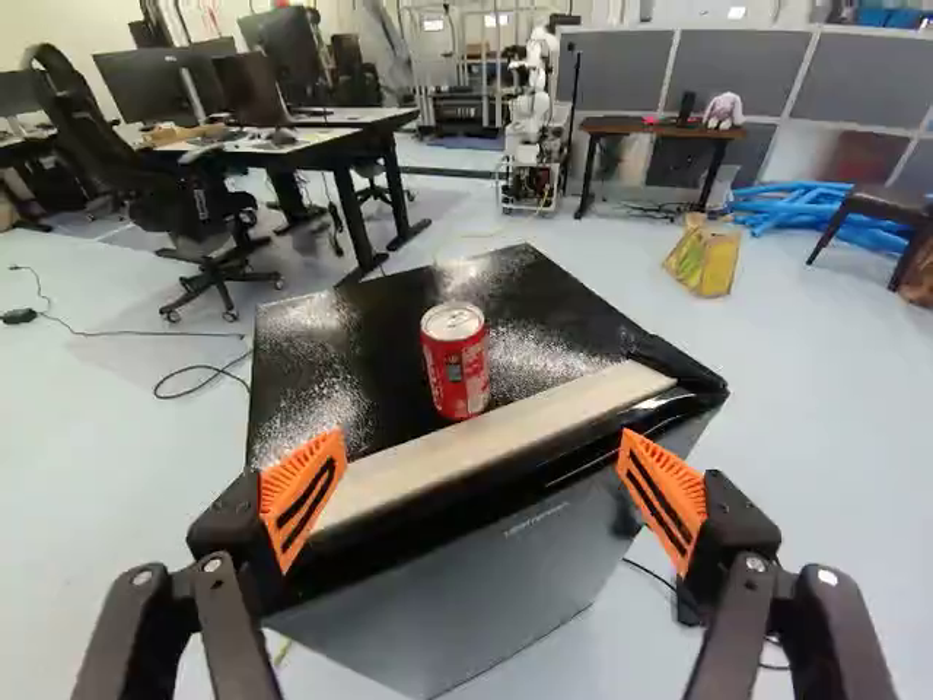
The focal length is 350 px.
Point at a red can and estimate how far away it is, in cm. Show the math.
Position in the image: (455, 387)
Opposite edges: (454, 301), (454, 420)
Span in pixels = 420 - 301 = 119 px
Actual span ~ 11.6 cm
Distance = focal length * actual span / span in pixels = 350 * 11.6 / 119 = 34.1 cm
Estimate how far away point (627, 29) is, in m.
2.515
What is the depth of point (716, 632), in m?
0.087
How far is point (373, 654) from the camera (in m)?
0.401
